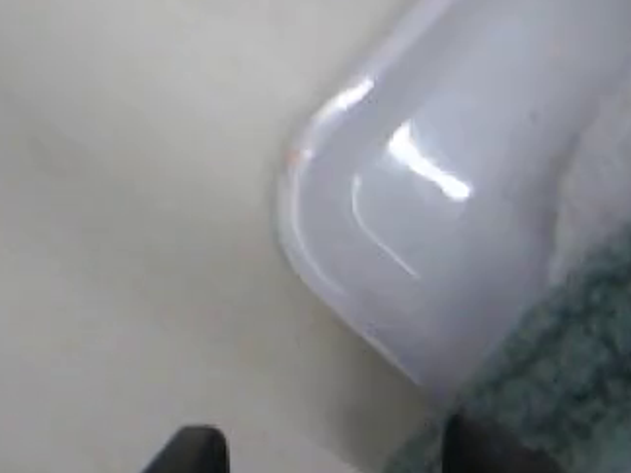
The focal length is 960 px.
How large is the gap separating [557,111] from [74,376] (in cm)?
13.9

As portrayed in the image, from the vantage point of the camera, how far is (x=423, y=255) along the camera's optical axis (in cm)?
24.2

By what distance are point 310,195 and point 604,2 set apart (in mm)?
86

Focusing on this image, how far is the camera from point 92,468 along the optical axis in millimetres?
245

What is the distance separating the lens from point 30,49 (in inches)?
9.55

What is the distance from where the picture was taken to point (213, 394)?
24.4 cm

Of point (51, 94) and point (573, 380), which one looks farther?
point (51, 94)

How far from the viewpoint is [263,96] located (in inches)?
9.53

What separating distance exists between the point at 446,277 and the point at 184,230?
6.8cm

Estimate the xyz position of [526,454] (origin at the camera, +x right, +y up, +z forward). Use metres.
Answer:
(0.023, -0.024, 0.103)

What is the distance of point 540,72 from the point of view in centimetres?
24.0

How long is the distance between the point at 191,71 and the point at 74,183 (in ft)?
0.135

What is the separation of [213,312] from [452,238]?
63mm

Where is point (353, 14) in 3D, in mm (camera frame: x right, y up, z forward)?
(9, 55, 241)

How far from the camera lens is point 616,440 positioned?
0.152 meters

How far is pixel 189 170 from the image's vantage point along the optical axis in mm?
243

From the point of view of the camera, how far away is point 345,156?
0.241m

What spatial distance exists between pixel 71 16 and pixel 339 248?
0.292ft

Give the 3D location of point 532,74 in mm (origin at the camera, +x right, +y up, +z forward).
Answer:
(54, 40, 240)

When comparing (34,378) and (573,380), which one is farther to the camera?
(34,378)
